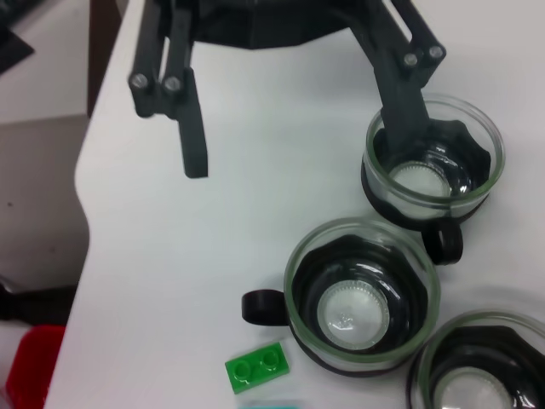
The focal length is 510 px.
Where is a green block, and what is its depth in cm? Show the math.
Pixel: (261, 365)
Edges: (229, 378), (284, 356)
Size in pixels = sqrt((284 - 229)^2 + (378 - 356)^2) = 59 px
Actual size: about 3.1 cm
Distance from the camera = focal length * actual size / size in pixels = 510 * 3.1 / 59 = 26.8 cm
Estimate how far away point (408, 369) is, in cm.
27.4
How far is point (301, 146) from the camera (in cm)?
34.7
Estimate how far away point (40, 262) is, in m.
0.898
